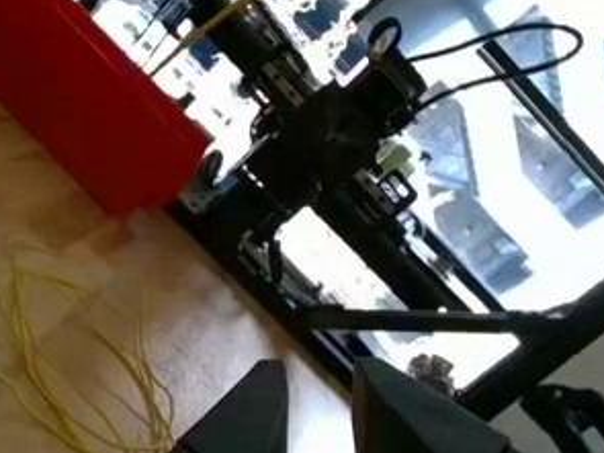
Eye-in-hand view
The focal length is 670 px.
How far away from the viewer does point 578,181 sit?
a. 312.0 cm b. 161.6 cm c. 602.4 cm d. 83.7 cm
a. 312.0 cm
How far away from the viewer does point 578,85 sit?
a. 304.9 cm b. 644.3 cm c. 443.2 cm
a. 304.9 cm
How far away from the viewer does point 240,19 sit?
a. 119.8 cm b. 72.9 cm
a. 119.8 cm
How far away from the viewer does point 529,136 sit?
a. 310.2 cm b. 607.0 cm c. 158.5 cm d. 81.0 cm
a. 310.2 cm
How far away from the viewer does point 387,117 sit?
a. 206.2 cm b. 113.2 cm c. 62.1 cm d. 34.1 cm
c. 62.1 cm
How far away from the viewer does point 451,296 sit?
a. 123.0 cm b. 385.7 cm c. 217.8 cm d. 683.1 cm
a. 123.0 cm
